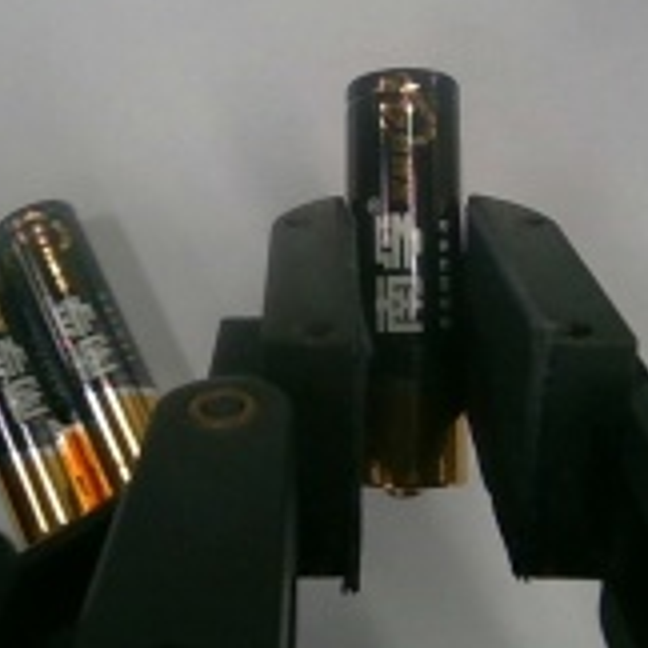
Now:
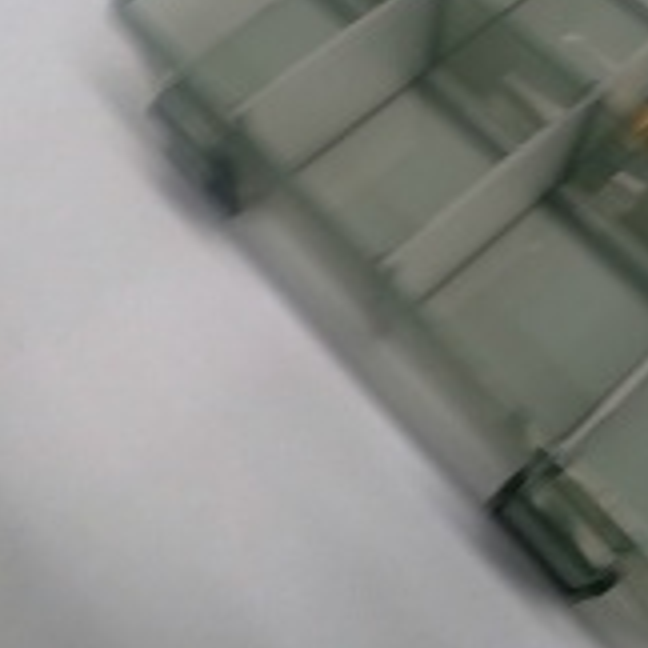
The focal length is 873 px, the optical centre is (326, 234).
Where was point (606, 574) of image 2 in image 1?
out of view
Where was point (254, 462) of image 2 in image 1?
out of view
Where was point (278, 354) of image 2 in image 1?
out of view
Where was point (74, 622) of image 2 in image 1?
hidden
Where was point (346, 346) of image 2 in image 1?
out of view
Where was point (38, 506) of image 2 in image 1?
hidden
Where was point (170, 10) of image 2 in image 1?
out of view
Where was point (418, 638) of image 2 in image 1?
out of view
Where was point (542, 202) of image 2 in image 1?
out of view
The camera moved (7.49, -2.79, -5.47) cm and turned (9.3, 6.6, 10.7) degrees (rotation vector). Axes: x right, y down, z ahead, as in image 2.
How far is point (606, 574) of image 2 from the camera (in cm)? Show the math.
Match in image 1: out of view, so can't triangulate
Estimated depth ≈ 16.1 cm
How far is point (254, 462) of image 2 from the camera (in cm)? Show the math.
Match in image 1: out of view, so can't triangulate
Estimated depth ≈ 20.0 cm
